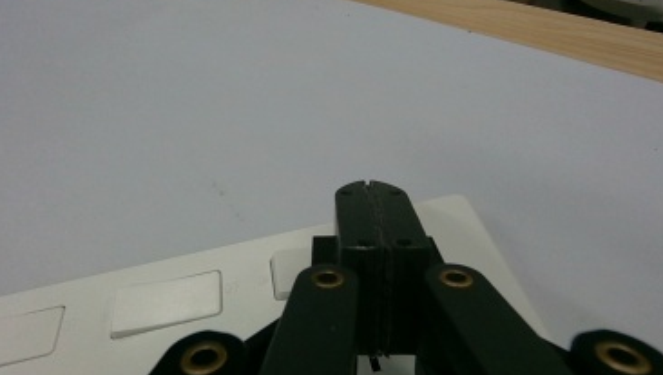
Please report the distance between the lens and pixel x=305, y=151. 0.178 m
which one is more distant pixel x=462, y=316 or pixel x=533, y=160 Pixel x=533, y=160
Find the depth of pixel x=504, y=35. 0.268 m
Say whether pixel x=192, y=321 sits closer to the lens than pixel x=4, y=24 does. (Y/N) Y
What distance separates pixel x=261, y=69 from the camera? 0.228 m
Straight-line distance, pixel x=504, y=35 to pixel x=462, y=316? 0.260 m
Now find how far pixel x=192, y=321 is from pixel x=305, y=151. 0.095 m
